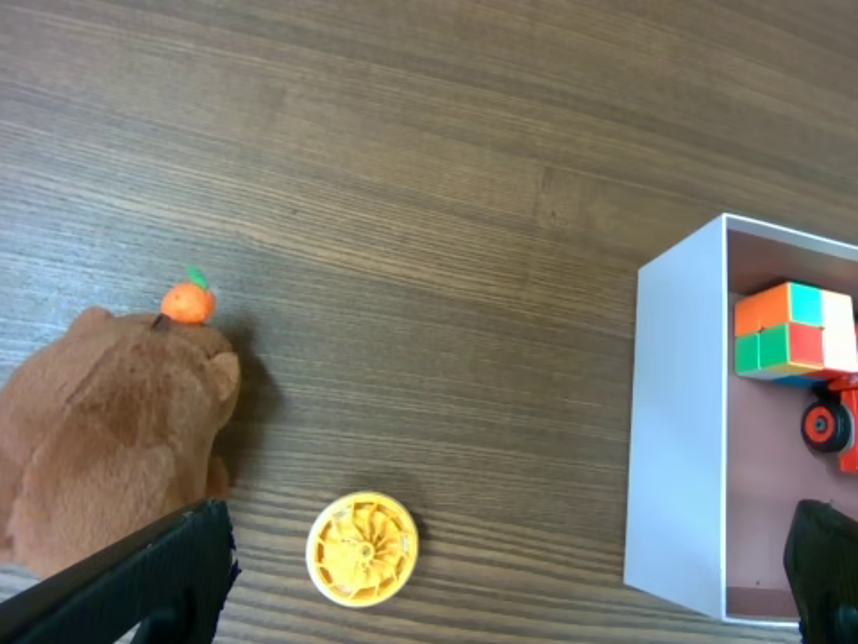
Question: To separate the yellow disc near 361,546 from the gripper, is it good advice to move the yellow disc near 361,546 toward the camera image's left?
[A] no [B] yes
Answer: B

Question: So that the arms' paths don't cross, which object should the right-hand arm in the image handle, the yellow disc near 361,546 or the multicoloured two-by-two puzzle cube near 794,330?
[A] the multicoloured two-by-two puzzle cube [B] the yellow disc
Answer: A

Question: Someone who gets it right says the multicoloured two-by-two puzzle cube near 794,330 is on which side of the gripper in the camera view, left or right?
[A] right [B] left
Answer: A

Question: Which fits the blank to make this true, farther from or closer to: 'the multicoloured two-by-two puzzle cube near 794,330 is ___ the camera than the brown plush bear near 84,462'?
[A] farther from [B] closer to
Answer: A

